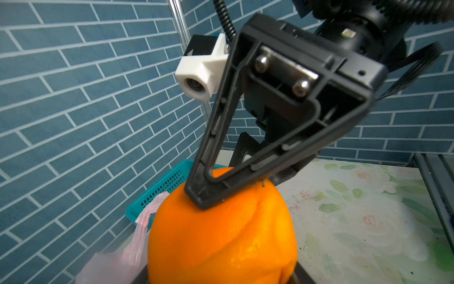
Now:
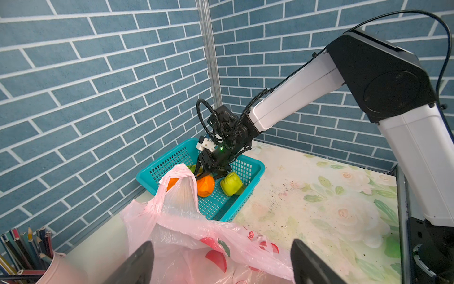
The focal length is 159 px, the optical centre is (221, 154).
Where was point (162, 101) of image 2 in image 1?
[150, 126]
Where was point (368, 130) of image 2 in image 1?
[374, 121]
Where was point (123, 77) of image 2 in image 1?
[103, 105]
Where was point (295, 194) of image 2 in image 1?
[308, 206]
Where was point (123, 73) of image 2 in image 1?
[103, 102]
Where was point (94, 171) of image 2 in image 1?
[77, 213]
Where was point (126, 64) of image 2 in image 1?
[106, 92]
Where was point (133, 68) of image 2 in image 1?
[114, 96]
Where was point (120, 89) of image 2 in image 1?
[101, 118]
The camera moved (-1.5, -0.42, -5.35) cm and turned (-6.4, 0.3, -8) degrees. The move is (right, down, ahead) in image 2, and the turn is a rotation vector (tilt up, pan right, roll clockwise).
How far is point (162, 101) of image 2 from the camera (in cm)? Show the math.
Match in image 1: (150, 126)
Lens distortion: small
With the camera's turn undone = (150, 126) rotated by (6.4, -0.3, 8) degrees = (153, 97)
Shift in x = 153 - 162 = -9 px, too small to triangulate
Estimated depth ≈ 62.2 cm
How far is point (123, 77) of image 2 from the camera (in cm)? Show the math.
Match in image 1: (103, 105)
Lens distortion: small
With the camera's turn undone = (103, 105) rotated by (6.4, -0.3, 8) degrees = (106, 67)
Shift in x = 106 - 123 = -17 px
Pixels from centre = 106 - 221 = -115 px
Depth = (focal length * move right - pixels from centre * move ahead) / shift = (159 * (-1.5) - (-115) * (-5.35)) / (-17) = (-238.5 - 615.25) / (-17) = -853.75 / (-17) = 50.2 cm
